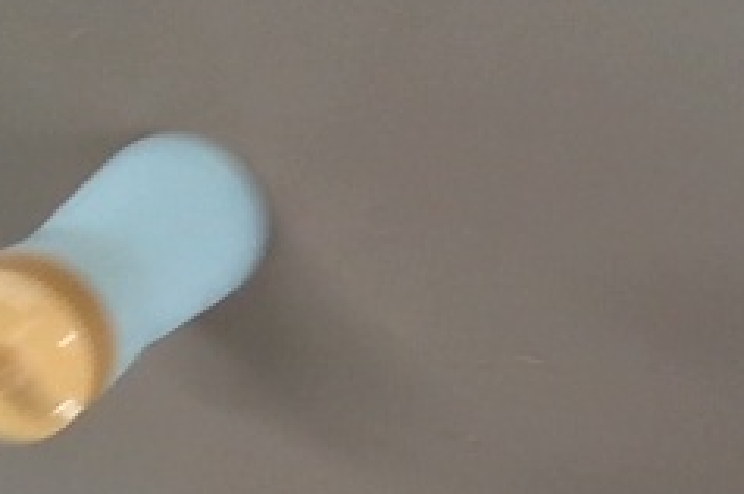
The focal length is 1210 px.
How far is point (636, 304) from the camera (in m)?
0.483
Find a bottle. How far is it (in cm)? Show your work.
Pixel: (42, 326)
Opposite edges: (34, 236), (131, 363)
Apparent size = √((131 - 34)² + (363 - 236)²) = 160 px
Actual size ≈ 4.9 cm
Depth = focal length · actual size / apparent size = 1210 · 4.9 / 160 = 37.1 cm
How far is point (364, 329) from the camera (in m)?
0.501
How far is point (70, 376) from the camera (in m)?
0.337
